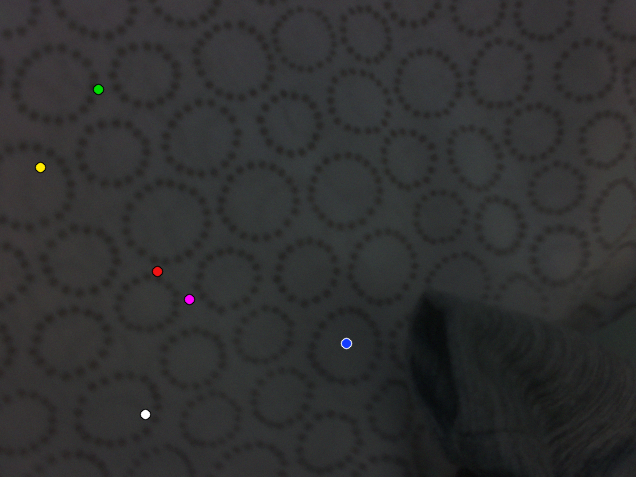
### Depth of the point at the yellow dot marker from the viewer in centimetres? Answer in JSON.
{"answer_cm": 31.2}

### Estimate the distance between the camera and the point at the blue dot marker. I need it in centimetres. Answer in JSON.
{"answer_cm": 34.5}

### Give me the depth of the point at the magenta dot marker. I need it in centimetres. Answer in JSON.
{"answer_cm": 32.9}

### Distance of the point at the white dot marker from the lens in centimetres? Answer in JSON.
{"answer_cm": 33.0}

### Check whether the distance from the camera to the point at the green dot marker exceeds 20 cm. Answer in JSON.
{"answer": true}

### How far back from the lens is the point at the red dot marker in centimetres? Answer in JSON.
{"answer_cm": 32.5}

